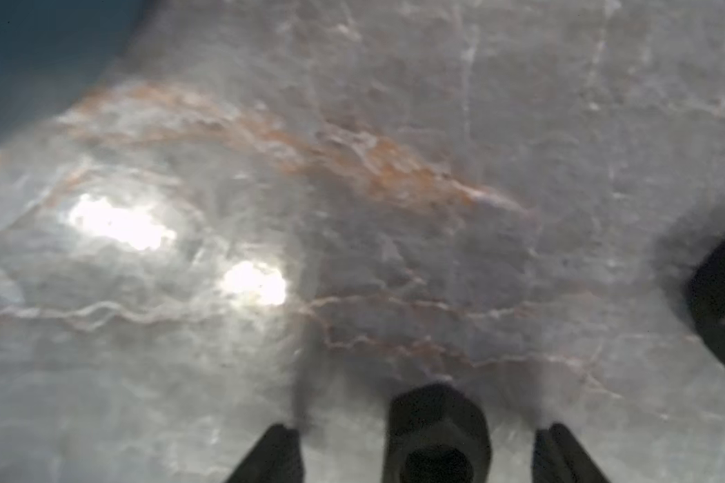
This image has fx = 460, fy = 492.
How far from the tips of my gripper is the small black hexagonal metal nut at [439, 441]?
Approx. 1.1 centimeters
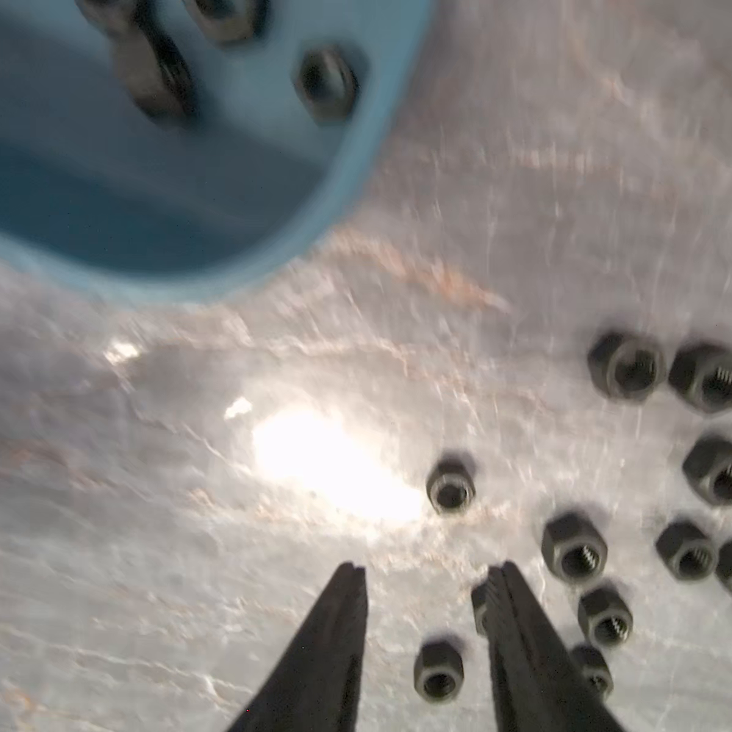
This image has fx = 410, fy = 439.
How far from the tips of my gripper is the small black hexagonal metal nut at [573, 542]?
Approx. 9.8 centimeters
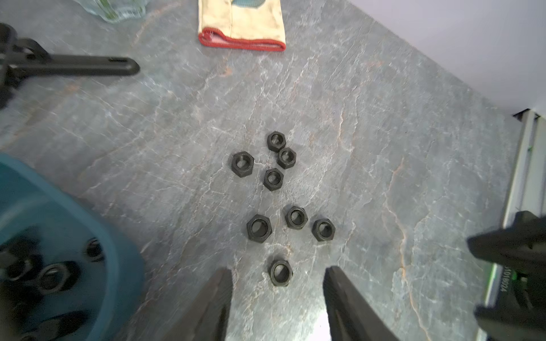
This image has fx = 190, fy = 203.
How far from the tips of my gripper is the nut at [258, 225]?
Approx. 10.4 centimeters
